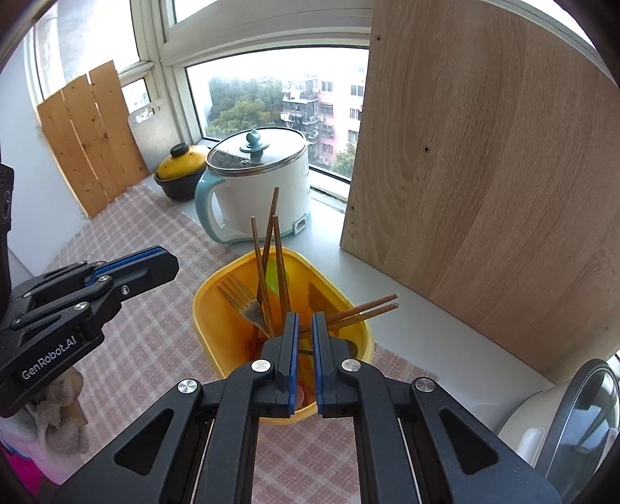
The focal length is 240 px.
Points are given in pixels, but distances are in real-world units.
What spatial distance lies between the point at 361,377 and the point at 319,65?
0.466 metres

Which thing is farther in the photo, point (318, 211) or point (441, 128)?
point (318, 211)

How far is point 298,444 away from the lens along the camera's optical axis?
0.218 metres

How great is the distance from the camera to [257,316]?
233 millimetres

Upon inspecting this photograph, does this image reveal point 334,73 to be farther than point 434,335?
Yes

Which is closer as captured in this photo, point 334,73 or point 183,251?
point 334,73

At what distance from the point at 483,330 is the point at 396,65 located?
37.8cm

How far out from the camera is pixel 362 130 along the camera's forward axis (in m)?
0.261

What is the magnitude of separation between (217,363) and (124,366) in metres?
0.269

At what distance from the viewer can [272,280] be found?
0.231 m

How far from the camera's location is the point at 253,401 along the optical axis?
0.214 ft

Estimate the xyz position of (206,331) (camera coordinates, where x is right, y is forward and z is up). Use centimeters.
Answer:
(-8.6, 18.9, -6.4)

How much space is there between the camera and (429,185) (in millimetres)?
244

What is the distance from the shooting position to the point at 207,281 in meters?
0.202

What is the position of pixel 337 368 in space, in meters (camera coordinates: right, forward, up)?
(0.011, 0.079, -0.040)

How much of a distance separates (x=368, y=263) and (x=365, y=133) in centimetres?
20.3

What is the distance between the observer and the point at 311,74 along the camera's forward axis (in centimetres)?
35.3
